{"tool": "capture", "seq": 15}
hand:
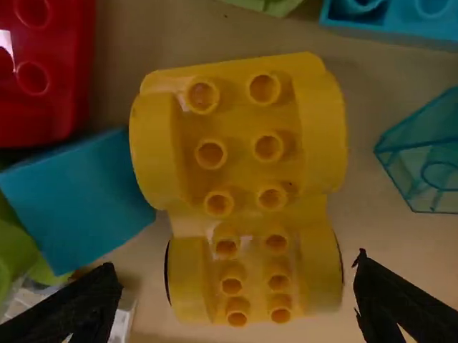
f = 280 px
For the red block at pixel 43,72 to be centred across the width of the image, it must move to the right.
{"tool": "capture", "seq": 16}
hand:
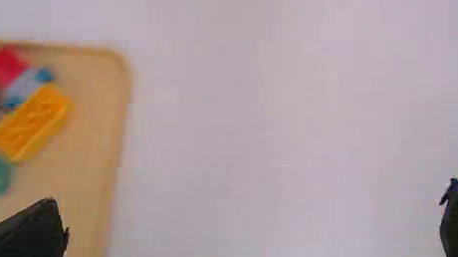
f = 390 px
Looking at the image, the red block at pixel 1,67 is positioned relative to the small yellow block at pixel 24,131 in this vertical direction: up.
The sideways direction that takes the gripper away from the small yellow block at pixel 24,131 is right.
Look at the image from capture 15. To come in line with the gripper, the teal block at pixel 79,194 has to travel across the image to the right.
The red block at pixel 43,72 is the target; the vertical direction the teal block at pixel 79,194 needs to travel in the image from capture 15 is up.
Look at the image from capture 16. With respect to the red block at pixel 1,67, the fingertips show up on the right side of the frame.
